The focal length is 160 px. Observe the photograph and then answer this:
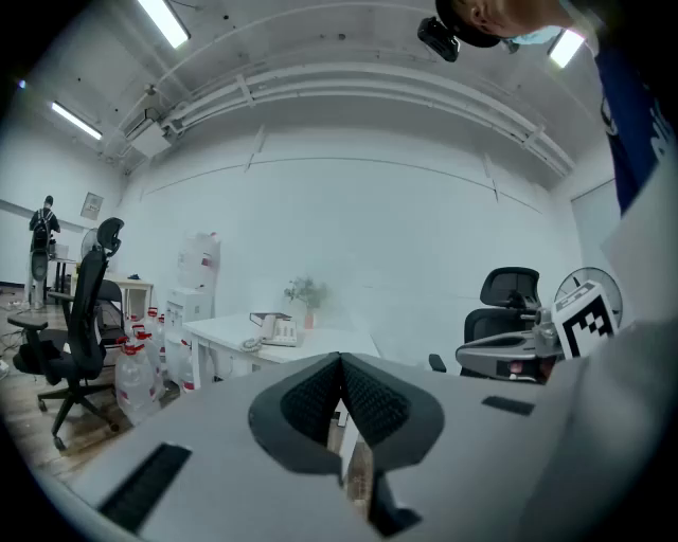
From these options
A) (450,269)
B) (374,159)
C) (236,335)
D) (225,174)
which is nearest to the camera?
(236,335)

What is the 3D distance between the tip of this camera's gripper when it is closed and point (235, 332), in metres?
0.74

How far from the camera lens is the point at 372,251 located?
1106mm

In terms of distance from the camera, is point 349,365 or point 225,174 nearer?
point 349,365

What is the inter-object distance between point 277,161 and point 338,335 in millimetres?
1606

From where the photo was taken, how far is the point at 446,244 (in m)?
1.05

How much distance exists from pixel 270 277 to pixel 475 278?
1563 mm

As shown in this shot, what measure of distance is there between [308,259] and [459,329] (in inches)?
48.21

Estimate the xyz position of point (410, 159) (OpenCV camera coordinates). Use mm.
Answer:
(652, -995, 1165)

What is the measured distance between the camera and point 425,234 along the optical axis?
3.530 ft

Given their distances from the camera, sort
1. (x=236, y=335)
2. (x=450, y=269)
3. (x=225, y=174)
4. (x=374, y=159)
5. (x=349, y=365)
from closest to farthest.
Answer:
1. (x=349, y=365)
2. (x=236, y=335)
3. (x=450, y=269)
4. (x=374, y=159)
5. (x=225, y=174)

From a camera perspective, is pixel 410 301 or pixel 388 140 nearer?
pixel 410 301

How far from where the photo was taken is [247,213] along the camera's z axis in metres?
1.27

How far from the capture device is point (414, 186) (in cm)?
112.9

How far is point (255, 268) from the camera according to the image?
119.3cm

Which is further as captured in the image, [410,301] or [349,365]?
[410,301]

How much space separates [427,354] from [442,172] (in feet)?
4.92

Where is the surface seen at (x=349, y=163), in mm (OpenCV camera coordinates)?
(108, -933, 1219)

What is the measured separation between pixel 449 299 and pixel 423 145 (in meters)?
1.41

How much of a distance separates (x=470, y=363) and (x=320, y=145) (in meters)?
1.77

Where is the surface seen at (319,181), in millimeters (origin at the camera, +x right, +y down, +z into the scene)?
(-142, -755, 1225)

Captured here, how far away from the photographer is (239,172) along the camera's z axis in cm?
135.7

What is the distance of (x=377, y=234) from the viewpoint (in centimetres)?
111.6

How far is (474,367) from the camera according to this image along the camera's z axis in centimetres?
12.9

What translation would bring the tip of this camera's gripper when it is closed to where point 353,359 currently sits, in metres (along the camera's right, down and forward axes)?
(0.003, 0.004, -0.014)

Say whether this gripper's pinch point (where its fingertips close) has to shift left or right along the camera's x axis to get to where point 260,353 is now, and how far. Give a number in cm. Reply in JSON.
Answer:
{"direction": "left", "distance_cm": 28.1}

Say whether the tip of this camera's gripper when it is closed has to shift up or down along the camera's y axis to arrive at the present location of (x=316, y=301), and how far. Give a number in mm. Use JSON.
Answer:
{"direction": "down", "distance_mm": 123}
